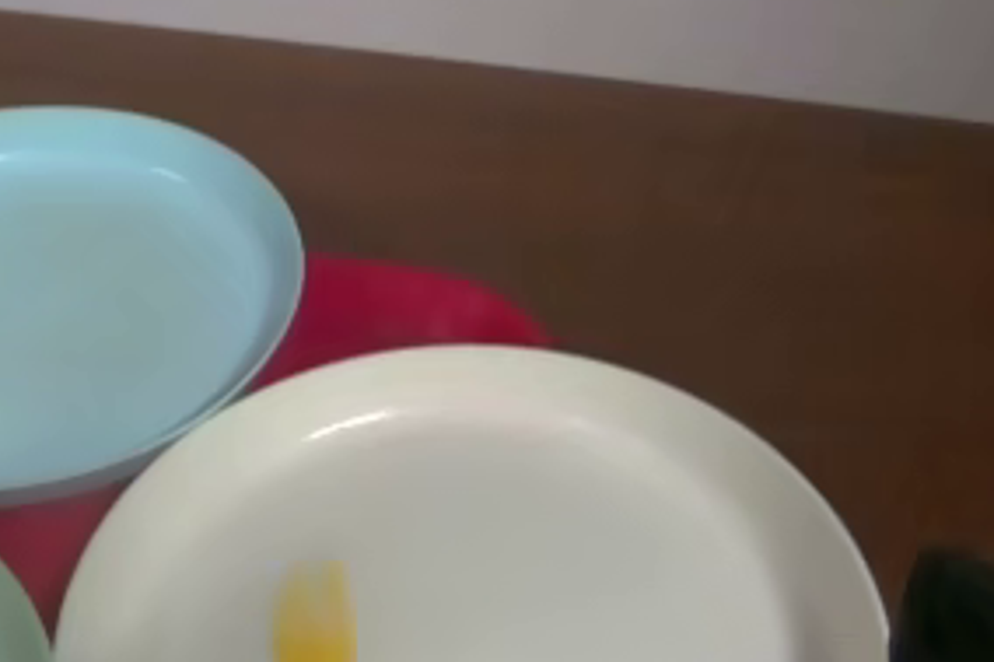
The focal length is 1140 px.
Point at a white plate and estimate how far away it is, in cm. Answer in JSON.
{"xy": [603, 621], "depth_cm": 27.5}
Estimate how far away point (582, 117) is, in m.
0.573
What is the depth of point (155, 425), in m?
0.347
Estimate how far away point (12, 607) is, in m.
0.264
